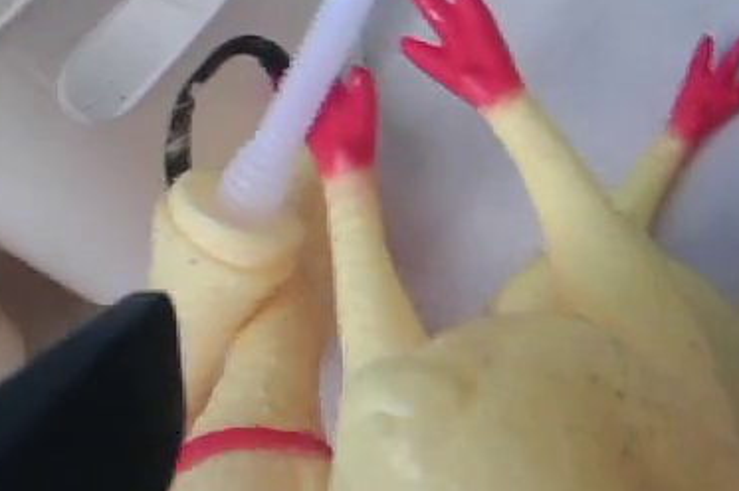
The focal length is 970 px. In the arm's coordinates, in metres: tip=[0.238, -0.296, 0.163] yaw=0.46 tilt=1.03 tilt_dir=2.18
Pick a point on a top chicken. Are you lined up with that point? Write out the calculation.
Top chicken: pixel (557, 385)
Going straight down, the gripper lands at: (554, 478)
Error right in the image: about 0.001 m
Error up in the image: about 0.016 m
Image right, in the arm's axes = (cos(yaw), sin(yaw)) = (cos(0.46), sin(0.46)) = (0.896, 0.444)
Image up, in the arm's axes = (-sin(yaw), cos(yaw)) = (-0.444, 0.896)
Move = error right * image right + error up * image up = 0.001 * (0.896, 0.444) + 0.016 * (-0.444, 0.896) = (-0.006, 0.015) m
Target = tip + move = (0.238, -0.296) + (-0.006, 0.015) = (0.232, -0.281) m
Length of the move = sqrt((-0.006)^2 + 0.015^2) = 0.016 m
Lined up (within 0.02 m)? 0.016 < 0.02, so yes
